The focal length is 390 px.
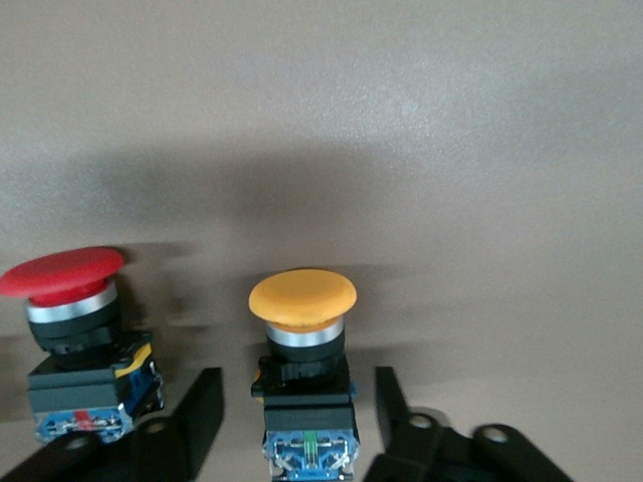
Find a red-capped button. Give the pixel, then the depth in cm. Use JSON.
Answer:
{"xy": [61, 291], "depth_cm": 13.3}

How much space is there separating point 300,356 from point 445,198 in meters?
0.08

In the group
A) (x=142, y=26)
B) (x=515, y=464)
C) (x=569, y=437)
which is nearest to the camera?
(x=515, y=464)

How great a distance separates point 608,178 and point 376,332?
0.365 ft

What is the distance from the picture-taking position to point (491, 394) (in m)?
0.17

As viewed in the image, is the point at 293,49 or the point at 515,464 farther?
the point at 293,49

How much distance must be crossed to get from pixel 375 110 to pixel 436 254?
0.202 ft

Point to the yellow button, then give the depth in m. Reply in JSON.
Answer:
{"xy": [301, 300], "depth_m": 0.137}

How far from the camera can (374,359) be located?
16.9 cm

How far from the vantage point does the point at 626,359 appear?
0.557 ft

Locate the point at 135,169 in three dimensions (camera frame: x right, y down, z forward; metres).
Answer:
(-0.072, -0.028, 0.148)

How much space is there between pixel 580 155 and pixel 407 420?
0.12 m

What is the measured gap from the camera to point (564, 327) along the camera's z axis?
16.6 centimetres

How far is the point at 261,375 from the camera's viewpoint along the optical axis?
153 mm

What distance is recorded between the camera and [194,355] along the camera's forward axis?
168 mm

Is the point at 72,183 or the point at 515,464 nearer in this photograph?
the point at 515,464

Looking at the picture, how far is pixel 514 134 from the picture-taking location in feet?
0.48

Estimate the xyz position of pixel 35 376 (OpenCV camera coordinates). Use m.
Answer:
(-0.104, 0.048, 0.140)

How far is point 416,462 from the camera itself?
88 mm
